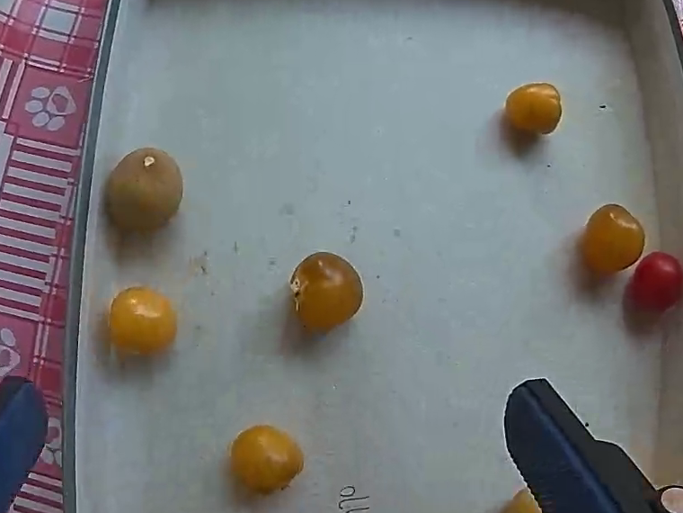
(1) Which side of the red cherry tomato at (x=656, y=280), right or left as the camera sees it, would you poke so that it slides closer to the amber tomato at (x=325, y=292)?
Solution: right
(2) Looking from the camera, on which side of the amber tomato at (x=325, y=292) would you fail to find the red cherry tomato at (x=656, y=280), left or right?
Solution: left
